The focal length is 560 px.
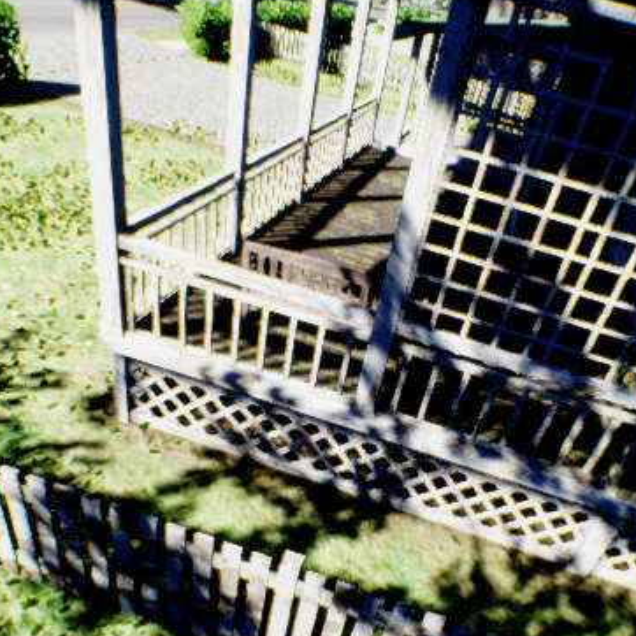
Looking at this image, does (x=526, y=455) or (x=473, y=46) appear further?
(x=526, y=455)

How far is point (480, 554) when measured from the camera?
17.0 ft

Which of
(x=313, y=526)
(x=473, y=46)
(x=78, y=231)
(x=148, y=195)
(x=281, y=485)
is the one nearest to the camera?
(x=473, y=46)

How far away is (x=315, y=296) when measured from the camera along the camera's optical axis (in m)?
4.82

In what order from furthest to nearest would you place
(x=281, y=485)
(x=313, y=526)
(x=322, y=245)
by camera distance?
1. (x=322, y=245)
2. (x=281, y=485)
3. (x=313, y=526)

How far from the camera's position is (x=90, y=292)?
8.28 metres

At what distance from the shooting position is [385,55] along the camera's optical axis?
43.4 feet

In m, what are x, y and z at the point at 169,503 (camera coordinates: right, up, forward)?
(-1.38, -1.78, 5.27)

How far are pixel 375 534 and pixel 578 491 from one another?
1959 mm

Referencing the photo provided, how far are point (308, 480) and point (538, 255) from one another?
235 inches

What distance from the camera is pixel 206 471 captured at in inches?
224

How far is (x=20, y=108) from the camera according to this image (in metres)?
15.1

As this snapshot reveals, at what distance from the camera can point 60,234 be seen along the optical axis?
9715 millimetres

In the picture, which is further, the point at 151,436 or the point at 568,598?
the point at 151,436

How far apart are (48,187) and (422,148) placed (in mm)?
9234

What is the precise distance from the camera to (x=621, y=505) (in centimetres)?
454

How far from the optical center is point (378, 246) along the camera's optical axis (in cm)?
890

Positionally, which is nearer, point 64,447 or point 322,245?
point 64,447

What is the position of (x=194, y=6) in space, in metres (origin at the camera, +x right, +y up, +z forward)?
(-4.62, 11.85, 24.63)

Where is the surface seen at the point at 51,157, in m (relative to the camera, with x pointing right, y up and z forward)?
(-5.29, 3.10, 12.62)

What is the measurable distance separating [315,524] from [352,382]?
146 cm

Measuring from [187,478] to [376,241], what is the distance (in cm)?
500

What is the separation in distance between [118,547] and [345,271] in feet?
9.94
